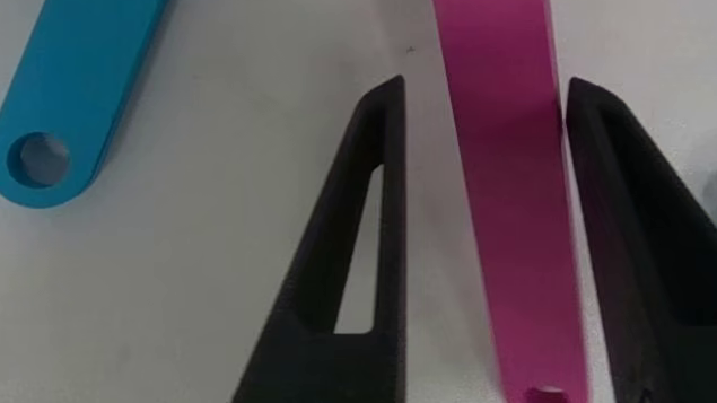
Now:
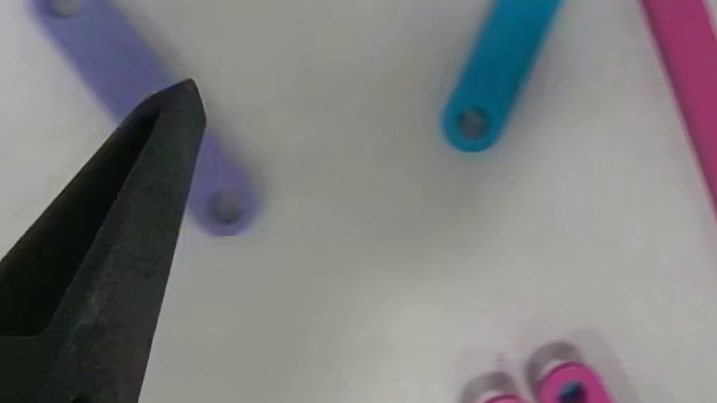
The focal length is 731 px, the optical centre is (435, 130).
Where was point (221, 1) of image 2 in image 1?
out of view
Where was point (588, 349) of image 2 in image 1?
out of view
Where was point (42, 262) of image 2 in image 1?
on the gripper
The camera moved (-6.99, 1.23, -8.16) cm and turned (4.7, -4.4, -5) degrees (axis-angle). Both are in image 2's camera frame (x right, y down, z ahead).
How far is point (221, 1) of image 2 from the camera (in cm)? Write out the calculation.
In image 1: out of view, so can't triangulate
Depth ≈ 21.2 cm
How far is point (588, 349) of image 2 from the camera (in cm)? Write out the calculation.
In image 1: out of view, so can't triangulate
Depth ≈ 22.4 cm
